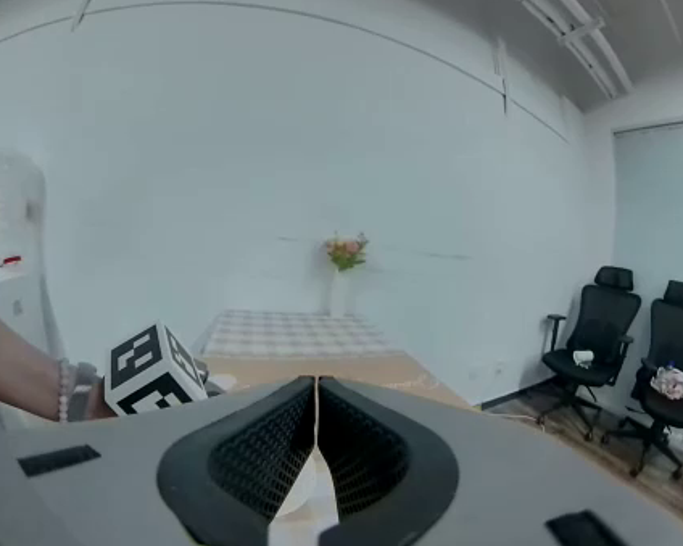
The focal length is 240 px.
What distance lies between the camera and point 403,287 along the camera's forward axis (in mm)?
1124

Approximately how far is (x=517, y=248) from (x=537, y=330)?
2.340ft

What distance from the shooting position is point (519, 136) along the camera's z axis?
1184mm

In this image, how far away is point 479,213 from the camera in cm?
117.8

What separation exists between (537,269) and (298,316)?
155.5 centimetres

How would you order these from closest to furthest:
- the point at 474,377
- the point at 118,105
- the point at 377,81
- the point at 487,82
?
the point at 118,105, the point at 377,81, the point at 487,82, the point at 474,377

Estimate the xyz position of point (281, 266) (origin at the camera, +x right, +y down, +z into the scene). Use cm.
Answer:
(-23.9, -2.4, 94.4)

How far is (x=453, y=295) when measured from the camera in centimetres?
122.1

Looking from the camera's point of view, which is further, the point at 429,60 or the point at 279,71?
the point at 429,60

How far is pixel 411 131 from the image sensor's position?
0.99 meters

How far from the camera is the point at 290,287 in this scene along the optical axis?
0.97 meters

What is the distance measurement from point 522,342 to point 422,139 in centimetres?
150.5

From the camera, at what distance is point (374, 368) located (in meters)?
0.65

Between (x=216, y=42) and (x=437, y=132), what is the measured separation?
1071 mm

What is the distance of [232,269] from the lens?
89.0 cm

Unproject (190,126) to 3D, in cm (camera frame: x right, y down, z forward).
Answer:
(-56.7, -54.8, 72.3)

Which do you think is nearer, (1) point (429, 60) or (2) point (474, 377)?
(1) point (429, 60)

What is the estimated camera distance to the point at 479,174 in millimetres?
1137

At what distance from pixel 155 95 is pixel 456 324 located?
1769 millimetres

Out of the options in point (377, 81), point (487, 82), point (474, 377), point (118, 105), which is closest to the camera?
point (118, 105)

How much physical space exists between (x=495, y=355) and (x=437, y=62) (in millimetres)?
1753

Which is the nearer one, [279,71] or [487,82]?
[279,71]

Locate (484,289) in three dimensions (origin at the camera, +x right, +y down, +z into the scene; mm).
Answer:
(804, 100, 1278)
